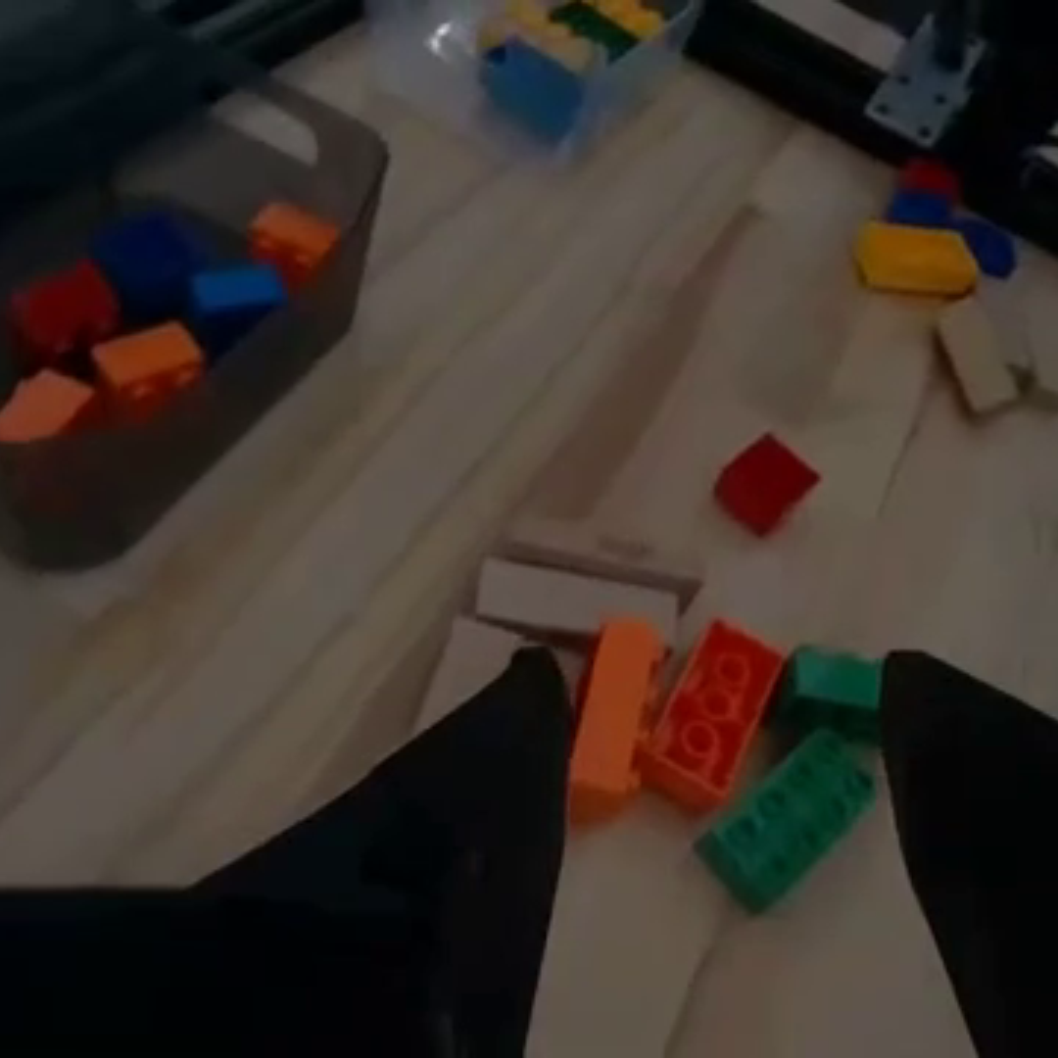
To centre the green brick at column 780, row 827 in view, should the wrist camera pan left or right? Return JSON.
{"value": "right"}
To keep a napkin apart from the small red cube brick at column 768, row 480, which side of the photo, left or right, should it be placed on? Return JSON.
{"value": "left"}
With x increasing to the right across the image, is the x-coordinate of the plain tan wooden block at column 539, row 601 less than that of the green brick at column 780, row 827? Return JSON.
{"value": "yes"}
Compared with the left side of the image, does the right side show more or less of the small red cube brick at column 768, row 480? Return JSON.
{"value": "more"}
